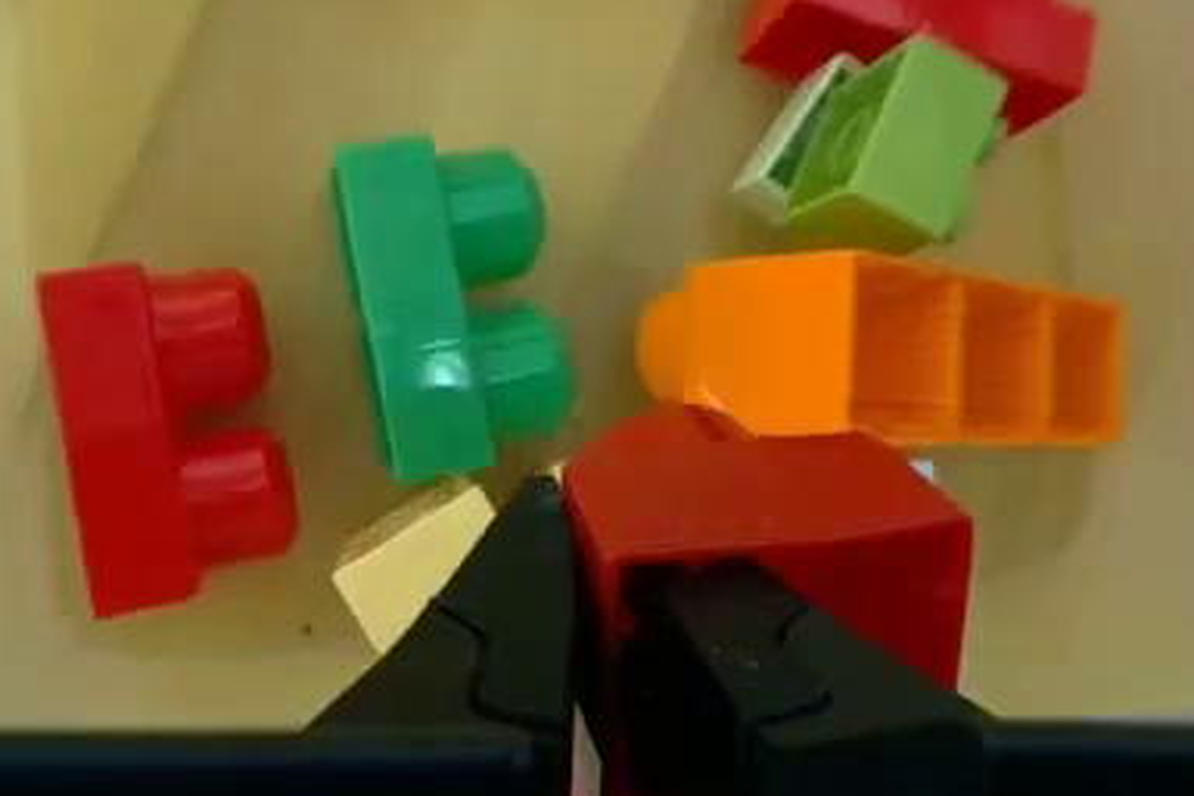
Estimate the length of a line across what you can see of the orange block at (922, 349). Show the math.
Actual size: about 10.4 cm
Opposite edges: (638, 331), (1119, 363)
Size in the image = sqrt((1119 - 638)^2 + (363 - 331)^2) = 482 px
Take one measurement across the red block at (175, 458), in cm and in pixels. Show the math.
Actual size: about 5.9 cm
Opposite edges: (143, 276), (198, 585)
Size in the image = sqrt((198 - 143)^2 + (585 - 276)^2) = 314 px
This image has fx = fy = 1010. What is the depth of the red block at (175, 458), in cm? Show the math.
Distance = focal length * actual size / size in the image = 1010 * 5.9 / 314 = 19.0 cm
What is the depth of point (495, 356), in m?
0.20
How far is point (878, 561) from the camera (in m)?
0.08
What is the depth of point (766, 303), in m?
0.18
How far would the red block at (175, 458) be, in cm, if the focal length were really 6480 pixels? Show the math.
Distance = focal length * actual size / size in the image = 6480 * 5.9 / 314 = 121.8 cm
